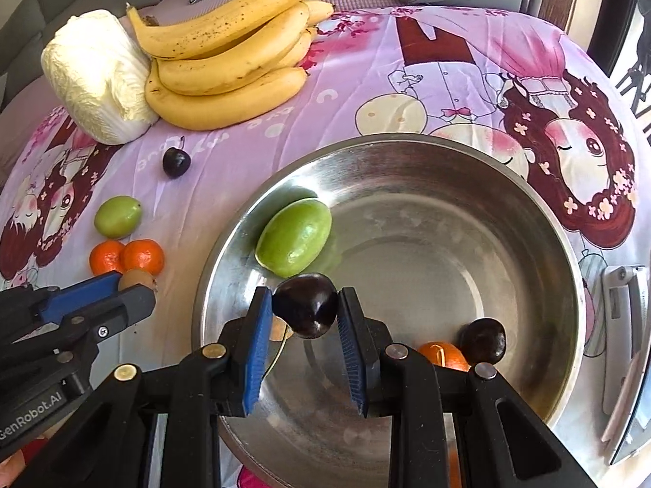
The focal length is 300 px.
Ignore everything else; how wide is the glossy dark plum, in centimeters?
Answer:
2.7cm
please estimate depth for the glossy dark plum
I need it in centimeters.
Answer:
11.5cm
